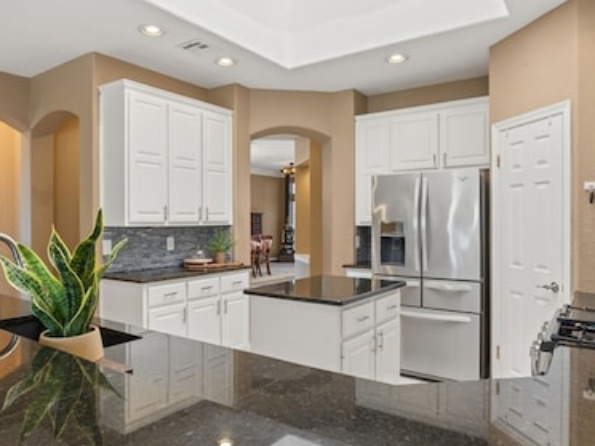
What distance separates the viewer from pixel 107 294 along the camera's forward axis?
380 cm

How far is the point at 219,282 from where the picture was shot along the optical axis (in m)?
4.27

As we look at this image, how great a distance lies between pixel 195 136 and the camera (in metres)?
4.39

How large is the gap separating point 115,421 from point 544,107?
11.0ft

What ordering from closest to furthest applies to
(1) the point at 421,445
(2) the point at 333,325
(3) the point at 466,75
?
(1) the point at 421,445 → (2) the point at 333,325 → (3) the point at 466,75

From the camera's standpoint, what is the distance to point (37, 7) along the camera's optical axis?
2.94 meters

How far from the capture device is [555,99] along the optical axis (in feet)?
10.4

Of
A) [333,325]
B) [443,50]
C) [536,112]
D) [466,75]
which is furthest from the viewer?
[466,75]

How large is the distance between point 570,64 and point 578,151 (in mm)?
535

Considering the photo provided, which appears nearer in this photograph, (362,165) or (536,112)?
(536,112)

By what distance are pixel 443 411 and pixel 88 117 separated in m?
3.79

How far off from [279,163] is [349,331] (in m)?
10.2

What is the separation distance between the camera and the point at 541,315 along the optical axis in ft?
10.7

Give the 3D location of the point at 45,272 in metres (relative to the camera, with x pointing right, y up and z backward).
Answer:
(-0.66, -0.13, -1.19)

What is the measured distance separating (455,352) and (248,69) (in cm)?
301

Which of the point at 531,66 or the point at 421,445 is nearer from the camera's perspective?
the point at 421,445

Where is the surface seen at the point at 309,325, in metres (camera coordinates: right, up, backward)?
(0.06, -0.58, -2.69)

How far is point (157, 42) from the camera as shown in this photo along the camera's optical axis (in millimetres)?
3632

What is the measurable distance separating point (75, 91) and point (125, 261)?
152 cm

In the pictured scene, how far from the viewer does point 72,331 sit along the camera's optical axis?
1245 millimetres

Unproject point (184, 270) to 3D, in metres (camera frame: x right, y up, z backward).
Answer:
(-1.03, -0.44, -4.25)

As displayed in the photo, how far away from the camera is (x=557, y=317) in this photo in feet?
6.81

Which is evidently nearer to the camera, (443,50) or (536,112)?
(536,112)
